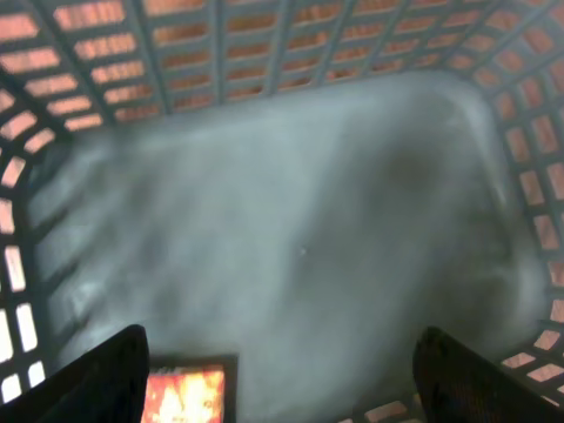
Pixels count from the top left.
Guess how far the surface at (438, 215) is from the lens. Its depth is about 29.9 centimeters.
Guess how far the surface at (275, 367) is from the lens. Its depth is about 26.5 centimeters.
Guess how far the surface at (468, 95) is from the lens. Its depth is about 31.0 centimeters.
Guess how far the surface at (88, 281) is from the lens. Its depth is about 25.9 centimeters.
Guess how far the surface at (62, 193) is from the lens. Its depth is about 25.8 centimeters.
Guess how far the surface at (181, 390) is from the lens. Its depth is about 22.8 centimeters.
